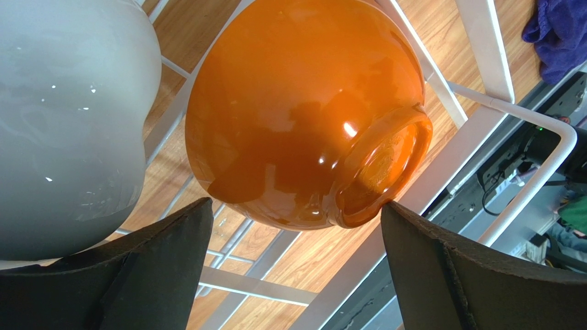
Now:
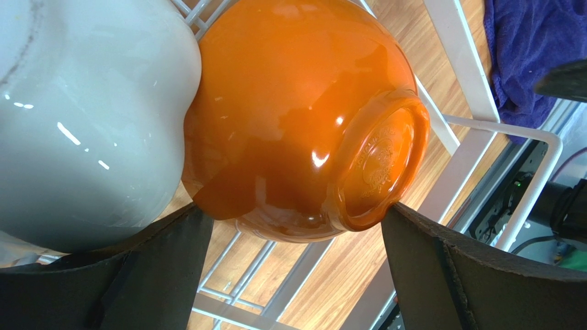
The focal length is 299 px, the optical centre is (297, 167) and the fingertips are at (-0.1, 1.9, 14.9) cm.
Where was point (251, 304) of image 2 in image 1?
[242, 259]
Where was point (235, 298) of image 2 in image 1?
[227, 254]
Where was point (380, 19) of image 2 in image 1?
out of view
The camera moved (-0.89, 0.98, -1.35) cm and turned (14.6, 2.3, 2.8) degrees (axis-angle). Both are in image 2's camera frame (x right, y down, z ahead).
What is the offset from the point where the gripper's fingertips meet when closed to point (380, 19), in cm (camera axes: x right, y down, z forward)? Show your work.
Match in image 1: out of view, so can't triangulate
Estimated depth ≈ 23.2 cm
Right of the camera = (x - centre x) * depth / focal length = (380 - 297) * 23.2 / 299 = 6.4 cm
Down from the camera = (y - centre y) * depth / focal length = (19 - 167) * 23.2 / 299 = -11.5 cm
Offset = (right, down, depth) - fingertips = (6.4, -11.5, 23.2) - (-0.1, 1.9, 14.9) = (6.5, -13.4, 8.3) cm
Would closing now pinch that exact spot? no
